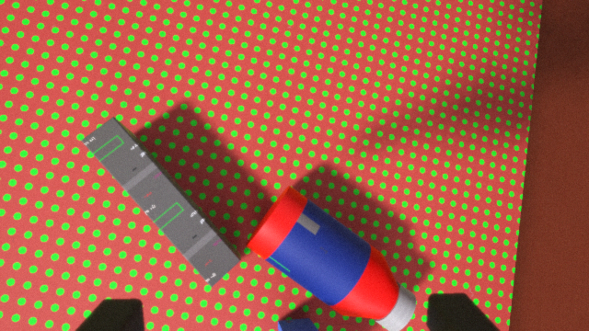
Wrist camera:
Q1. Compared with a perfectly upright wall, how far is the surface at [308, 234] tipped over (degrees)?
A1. About 82 deg

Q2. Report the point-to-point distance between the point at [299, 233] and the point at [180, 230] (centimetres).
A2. About 7.1 cm

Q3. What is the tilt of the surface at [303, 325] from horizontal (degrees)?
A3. About 90 deg

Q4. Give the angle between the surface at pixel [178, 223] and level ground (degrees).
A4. About 0 deg

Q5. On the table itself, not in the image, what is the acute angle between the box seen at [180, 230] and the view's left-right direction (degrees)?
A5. About 48 deg

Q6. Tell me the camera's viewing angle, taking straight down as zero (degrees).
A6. About 13 deg

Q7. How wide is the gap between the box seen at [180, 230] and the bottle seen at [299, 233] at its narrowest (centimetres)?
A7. About 0.7 cm

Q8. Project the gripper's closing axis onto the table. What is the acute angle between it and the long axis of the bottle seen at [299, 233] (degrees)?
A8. About 36 deg

